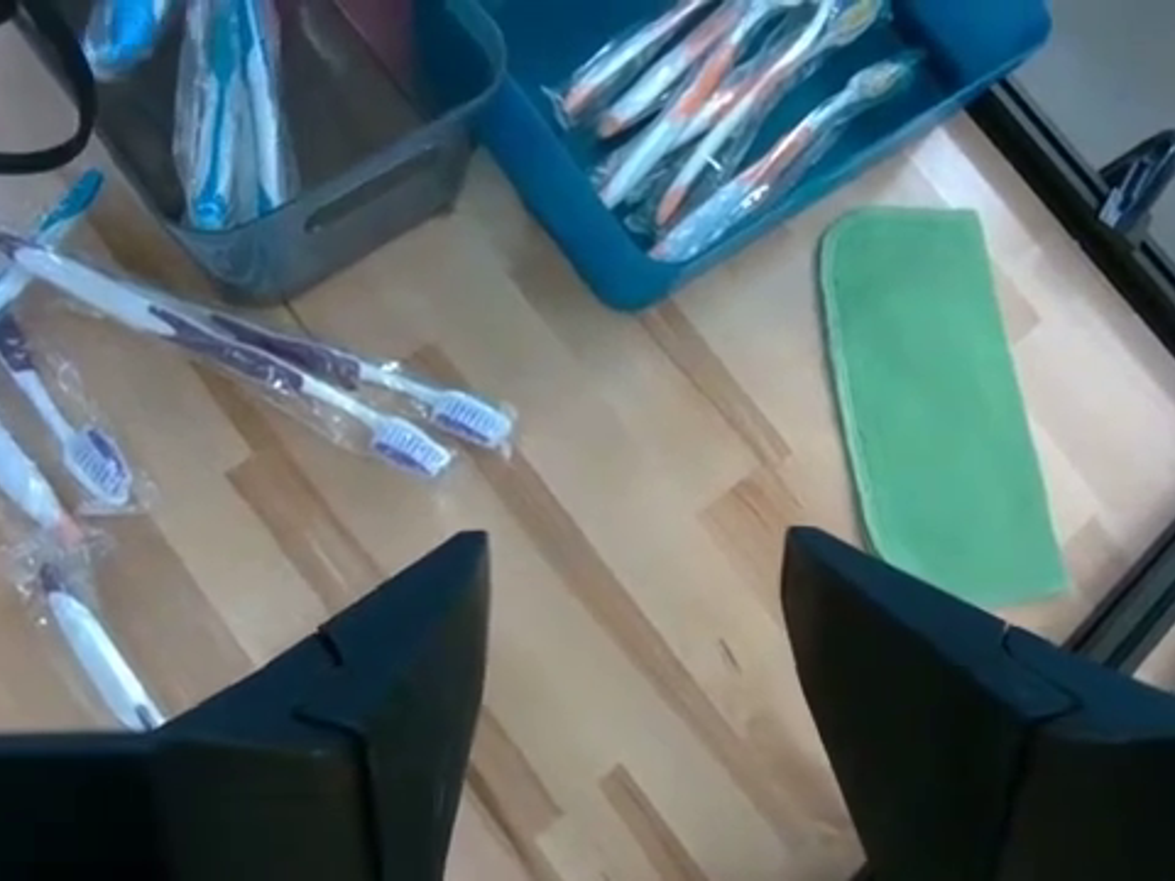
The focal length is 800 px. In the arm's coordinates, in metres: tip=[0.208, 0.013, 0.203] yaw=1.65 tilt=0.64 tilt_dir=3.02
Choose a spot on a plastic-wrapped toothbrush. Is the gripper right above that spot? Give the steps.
Plastic-wrapped toothbrush: pixel (760, 184)
Going straight down, the gripper lands at: (528, 620)
Error right in the picture ≈ 0.105 m
Error up in the picture ≈ 0.199 m
Picture right, in the arm's axes = (cos(yaw), sin(yaw)) = (cos(1.65), sin(1.65)) = (-0.079, 0.997)
Picture up, in the arm's axes = (-sin(yaw), cos(yaw)) = (-0.997, -0.079)
Move = error right × picture right + error up × picture up = 0.105 × (-0.079, 0.997) + 0.199 × (-0.997, -0.079) = (-0.207, 0.089) m
Goal = tip + move = (0.208, 0.013) + (-0.207, 0.089) = (0.001, 0.102) m
Length of the move = √((-0.207)² + 0.089²) = 0.225 m
Lined up (within 0.02 m)? 0.225 ≥ 0.02, so no
